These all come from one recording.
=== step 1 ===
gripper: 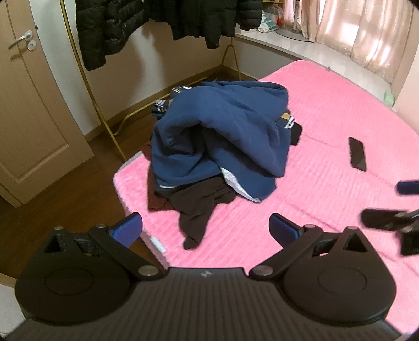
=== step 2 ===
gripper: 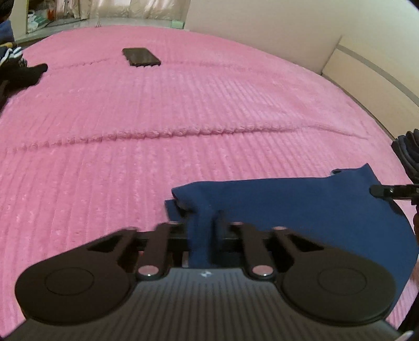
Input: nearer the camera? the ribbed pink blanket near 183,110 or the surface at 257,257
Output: the surface at 257,257
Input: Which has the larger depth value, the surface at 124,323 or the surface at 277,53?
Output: the surface at 277,53
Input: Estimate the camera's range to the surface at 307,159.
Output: 11.8 in
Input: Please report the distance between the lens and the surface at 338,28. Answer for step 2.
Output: 37.9 in
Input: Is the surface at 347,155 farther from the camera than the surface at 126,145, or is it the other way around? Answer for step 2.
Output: the surface at 347,155
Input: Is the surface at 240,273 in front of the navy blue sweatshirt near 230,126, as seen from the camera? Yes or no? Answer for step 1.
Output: yes
